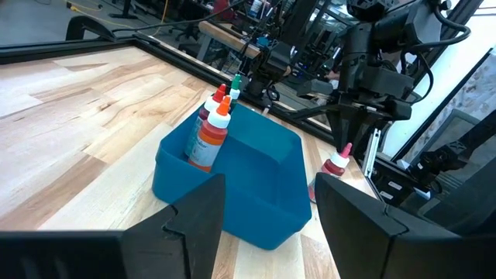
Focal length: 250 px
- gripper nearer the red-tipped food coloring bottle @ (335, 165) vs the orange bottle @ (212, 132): The orange bottle
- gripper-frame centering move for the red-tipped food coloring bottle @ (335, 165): Right 13.0 cm, down 12.2 cm
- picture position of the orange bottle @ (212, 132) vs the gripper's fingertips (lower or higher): Higher
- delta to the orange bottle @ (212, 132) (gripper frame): Left 5.8 cm, down 4.4 cm, forward 20.9 cm
